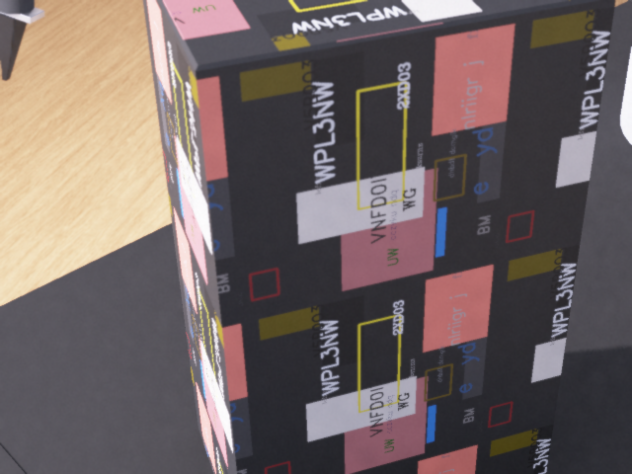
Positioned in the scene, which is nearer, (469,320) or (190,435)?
(469,320)

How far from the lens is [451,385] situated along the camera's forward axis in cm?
28.6

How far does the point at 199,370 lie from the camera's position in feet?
1.018

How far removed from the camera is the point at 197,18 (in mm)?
227

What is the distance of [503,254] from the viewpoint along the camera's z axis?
0.867 feet

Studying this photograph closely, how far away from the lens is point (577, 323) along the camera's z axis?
15.20 inches

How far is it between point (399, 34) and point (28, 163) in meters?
2.815

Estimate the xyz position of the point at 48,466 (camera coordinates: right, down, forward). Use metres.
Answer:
(-0.083, 0.071, 0.339)

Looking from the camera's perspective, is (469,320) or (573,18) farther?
(469,320)

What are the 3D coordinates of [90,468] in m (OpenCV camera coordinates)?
(-0.070, 0.072, 0.338)

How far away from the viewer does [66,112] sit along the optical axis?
3135mm

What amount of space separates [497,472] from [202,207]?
0.131 m

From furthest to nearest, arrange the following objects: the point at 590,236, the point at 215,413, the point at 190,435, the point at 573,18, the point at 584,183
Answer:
the point at 590,236, the point at 190,435, the point at 215,413, the point at 584,183, the point at 573,18

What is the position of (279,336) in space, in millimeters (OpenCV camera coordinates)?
(-8, 23, 256)

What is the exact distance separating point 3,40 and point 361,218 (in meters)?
0.837

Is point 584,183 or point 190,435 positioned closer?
point 584,183

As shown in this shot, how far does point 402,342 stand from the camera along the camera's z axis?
0.270 metres

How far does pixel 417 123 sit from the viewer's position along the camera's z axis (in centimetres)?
23.4

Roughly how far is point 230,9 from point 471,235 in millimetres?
78

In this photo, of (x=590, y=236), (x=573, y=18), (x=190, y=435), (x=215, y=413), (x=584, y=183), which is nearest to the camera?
(x=573, y=18)

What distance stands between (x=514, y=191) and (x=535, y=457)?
0.321 ft

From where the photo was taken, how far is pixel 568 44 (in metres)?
0.235
